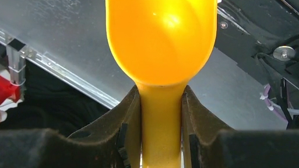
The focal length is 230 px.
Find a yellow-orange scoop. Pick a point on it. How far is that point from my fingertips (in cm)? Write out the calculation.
Where the fingertips would meet: at (164, 89), depth ~ 14.9 cm
Yellow-orange scoop: at (160, 5), depth ~ 11.5 cm
Ahead = object depth - fingertip depth = 11.5 - 14.9 = -3.4 cm
Right of the fingertips ~ -0.1 cm
Down from the fingertips ~ -4.7 cm
Distance = sqrt(ahead**2 + right**2 + down**2) = sqrt((-3.4)**2 + (-0.1)**2 + (-4.7)**2) = 5.8 cm
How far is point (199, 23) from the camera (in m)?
0.119
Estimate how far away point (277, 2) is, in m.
0.291
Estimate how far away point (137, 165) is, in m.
0.102
